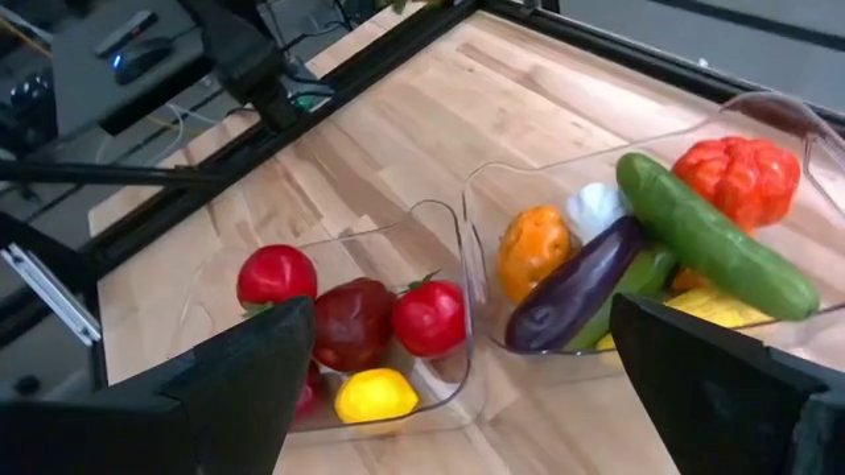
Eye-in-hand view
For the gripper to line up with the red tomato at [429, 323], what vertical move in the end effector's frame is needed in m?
Down: 0.129 m
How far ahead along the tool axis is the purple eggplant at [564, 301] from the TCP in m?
0.172 m
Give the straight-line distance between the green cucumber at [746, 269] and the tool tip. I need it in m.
0.229 m
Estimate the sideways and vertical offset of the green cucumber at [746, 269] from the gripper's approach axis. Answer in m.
Right: 0.178 m, down: 0.050 m
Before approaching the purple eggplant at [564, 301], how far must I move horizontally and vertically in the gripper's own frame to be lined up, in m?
Right: 0.084 m, down: 0.091 m
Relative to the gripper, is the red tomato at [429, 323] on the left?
Yep
